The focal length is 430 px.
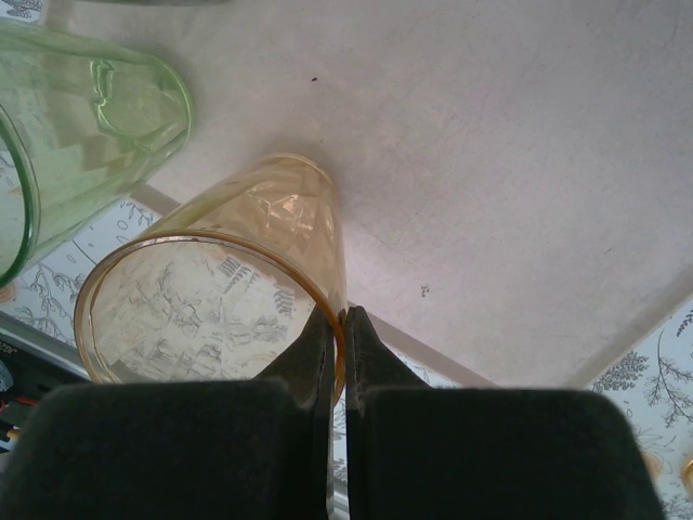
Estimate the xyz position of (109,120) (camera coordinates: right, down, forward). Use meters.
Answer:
(-0.088, -0.051, 0.155)

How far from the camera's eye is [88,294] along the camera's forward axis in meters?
0.125

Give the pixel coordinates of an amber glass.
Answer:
(218, 293)

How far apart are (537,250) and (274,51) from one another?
18.7 centimetres

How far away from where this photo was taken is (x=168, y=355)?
0.155m

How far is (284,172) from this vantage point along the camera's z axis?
0.232 m

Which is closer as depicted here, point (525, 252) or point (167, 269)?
point (167, 269)

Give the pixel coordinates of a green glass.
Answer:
(87,119)

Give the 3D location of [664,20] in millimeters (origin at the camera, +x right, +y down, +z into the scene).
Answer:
(151, -114, 202)

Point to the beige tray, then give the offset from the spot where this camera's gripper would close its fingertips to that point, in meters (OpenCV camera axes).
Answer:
(488, 152), offset (0.079, -0.077, 0.083)

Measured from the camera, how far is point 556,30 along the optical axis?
20.6cm

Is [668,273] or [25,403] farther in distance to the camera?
[25,403]

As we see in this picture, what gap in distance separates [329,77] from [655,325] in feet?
0.839

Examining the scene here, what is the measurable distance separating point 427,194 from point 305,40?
0.104 m

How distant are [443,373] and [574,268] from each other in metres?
0.111

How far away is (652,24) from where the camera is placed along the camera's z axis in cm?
20.3

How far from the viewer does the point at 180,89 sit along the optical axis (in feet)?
0.746

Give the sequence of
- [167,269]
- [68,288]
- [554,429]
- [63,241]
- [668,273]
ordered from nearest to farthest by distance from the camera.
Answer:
1. [554,429]
2. [63,241]
3. [167,269]
4. [668,273]
5. [68,288]

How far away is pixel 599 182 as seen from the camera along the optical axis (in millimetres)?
235

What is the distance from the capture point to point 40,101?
0.119 metres
